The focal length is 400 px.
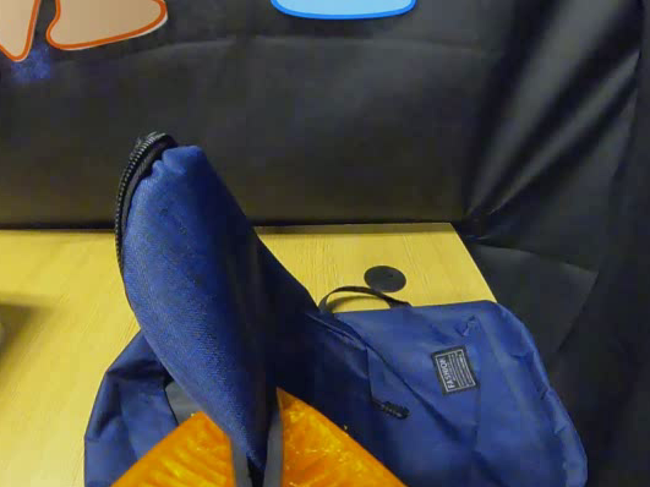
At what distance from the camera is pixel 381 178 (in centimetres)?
52.1

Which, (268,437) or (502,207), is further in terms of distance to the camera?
(502,207)

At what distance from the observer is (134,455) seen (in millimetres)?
227

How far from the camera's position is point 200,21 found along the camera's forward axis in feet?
1.163

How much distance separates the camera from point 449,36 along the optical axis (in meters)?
0.391

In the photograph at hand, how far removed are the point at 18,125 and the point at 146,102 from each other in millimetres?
203

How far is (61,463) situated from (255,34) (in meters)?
0.532

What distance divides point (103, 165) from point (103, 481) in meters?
0.441

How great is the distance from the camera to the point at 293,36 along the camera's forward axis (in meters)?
0.380

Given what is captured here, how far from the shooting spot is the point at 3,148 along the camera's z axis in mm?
415

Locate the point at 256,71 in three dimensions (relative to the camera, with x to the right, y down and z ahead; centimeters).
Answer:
(-7.2, -22.3, 40.5)

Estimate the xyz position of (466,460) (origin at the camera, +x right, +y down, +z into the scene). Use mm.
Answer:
(114, 183, 242)

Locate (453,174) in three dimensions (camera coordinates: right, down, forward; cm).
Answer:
(18.3, -10.8, 52.6)

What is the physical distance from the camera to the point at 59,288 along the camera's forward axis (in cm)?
44.2

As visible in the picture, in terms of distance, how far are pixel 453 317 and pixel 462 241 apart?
28.6 centimetres

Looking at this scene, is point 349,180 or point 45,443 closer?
point 45,443

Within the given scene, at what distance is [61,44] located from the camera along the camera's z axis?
33.6 centimetres

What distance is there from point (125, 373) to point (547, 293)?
2.070ft

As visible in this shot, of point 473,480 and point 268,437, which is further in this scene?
point 473,480

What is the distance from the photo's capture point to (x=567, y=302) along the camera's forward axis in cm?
58.4

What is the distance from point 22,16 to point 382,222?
0.596m

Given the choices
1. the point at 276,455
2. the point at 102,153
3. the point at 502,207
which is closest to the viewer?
the point at 276,455

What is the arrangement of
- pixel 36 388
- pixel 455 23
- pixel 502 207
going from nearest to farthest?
pixel 36 388
pixel 455 23
pixel 502 207
